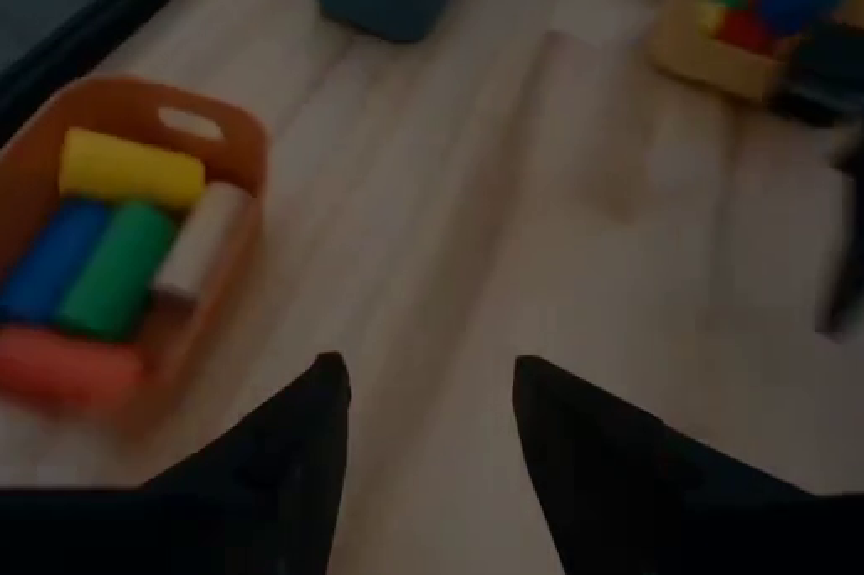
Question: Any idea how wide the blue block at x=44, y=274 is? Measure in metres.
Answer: About 0.023 metres, judging by the image.

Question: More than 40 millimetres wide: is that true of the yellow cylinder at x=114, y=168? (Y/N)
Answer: N

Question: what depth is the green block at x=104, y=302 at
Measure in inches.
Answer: The green block at x=104, y=302 sits about 8.8 inches away.

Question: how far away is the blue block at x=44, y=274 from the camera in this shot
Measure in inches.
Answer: I'd estimate 8.9 inches.

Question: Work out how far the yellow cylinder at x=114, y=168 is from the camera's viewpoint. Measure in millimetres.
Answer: Close to 240 millimetres.

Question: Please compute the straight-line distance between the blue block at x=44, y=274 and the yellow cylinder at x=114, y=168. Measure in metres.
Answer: I'd say 0.054 metres.

